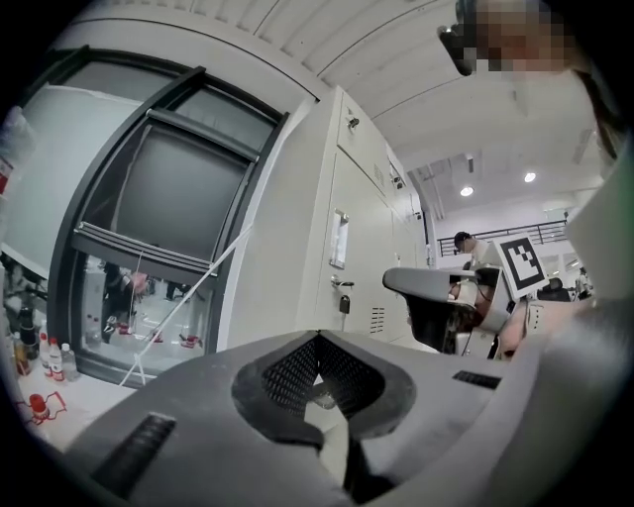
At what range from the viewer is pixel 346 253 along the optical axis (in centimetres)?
27.6

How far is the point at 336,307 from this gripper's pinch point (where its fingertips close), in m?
0.141

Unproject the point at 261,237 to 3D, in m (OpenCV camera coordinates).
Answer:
(-0.166, -0.047, 0.427)

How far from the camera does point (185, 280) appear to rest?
58.9 cm

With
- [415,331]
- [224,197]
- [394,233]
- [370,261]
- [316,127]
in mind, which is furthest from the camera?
[224,197]

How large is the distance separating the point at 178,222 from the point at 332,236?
0.888 meters

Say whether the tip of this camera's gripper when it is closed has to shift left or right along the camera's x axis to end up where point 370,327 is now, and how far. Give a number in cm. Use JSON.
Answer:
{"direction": "right", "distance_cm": 11.6}

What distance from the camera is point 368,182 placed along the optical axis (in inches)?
15.12

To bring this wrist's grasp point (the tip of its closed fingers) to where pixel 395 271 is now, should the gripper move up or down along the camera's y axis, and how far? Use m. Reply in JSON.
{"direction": "up", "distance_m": 0.032}

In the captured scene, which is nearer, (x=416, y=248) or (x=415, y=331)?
(x=415, y=331)

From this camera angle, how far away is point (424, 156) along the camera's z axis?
132.7cm

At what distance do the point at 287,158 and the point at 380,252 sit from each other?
0.458m

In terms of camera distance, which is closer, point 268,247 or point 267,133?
point 268,247

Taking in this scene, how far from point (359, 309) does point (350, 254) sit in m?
0.113

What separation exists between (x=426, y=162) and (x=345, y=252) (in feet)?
6.532

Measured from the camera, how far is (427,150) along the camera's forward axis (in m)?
1.246

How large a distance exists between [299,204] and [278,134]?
3.911 ft

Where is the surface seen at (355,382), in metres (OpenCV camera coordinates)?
(0.020, 0.069, 0.063)

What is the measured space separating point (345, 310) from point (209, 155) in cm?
118.8

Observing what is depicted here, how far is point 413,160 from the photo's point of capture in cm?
142.9

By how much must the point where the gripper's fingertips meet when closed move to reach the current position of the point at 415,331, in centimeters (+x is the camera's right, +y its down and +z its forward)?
(12.5, 5.2, 5.6)

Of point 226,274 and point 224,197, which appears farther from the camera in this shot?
point 224,197

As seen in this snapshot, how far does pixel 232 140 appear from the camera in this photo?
778 millimetres

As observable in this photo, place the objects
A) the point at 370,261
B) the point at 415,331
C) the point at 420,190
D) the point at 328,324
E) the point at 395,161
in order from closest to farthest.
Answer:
the point at 415,331, the point at 328,324, the point at 370,261, the point at 395,161, the point at 420,190

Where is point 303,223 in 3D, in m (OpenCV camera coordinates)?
(-0.023, -0.051, 0.252)

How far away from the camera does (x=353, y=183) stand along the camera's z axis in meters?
0.330

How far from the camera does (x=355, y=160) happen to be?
0.353 metres
